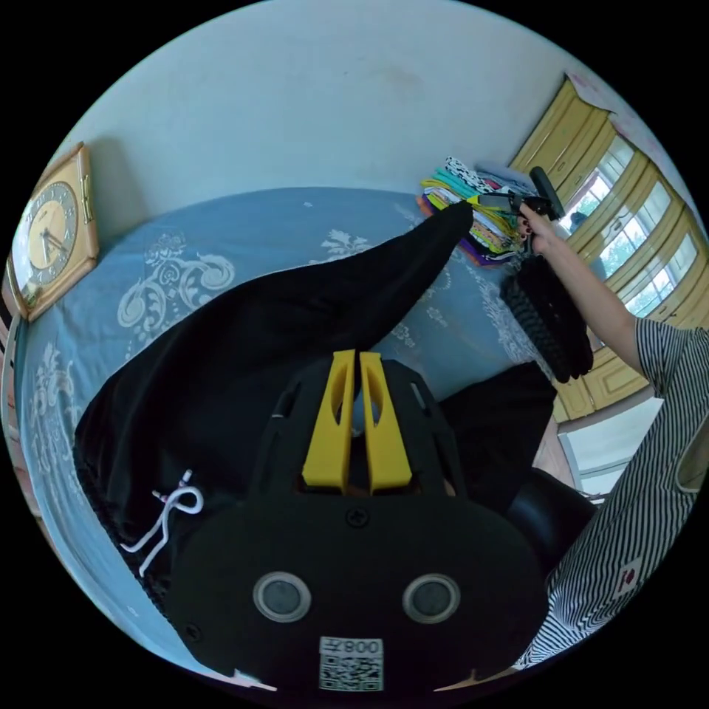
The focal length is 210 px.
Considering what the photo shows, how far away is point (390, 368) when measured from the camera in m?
0.107

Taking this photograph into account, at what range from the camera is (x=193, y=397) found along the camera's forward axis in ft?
0.634

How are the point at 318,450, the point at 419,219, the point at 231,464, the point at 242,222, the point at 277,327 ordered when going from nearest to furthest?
the point at 318,450 < the point at 231,464 < the point at 277,327 < the point at 242,222 < the point at 419,219

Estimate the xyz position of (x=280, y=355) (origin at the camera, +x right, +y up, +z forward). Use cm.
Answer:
(-9.6, 0.6, 25.0)

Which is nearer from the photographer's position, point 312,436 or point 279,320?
point 312,436

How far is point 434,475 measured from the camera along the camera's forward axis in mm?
61

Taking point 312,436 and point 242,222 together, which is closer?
point 312,436

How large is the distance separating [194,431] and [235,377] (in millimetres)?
79

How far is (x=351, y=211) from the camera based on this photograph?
0.483 meters

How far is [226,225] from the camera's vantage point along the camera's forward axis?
33.3cm

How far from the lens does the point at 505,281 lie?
0.550 m

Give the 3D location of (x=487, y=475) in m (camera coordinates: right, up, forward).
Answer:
(0.206, -0.182, 0.259)

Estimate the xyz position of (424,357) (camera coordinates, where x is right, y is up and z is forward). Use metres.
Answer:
(0.111, 0.005, 0.332)

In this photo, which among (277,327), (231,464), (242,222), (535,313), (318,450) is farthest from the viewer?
(535,313)

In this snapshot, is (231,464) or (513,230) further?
(513,230)

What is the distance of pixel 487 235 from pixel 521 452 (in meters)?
0.609

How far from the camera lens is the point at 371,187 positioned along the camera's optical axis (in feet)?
2.014

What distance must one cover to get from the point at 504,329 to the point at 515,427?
271 mm

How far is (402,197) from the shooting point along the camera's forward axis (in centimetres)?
66.6

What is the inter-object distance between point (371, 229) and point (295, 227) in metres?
0.195

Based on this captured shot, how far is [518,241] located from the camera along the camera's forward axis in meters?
0.489

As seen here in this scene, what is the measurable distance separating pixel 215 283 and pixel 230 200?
0.317 m

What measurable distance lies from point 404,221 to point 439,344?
45.4 centimetres
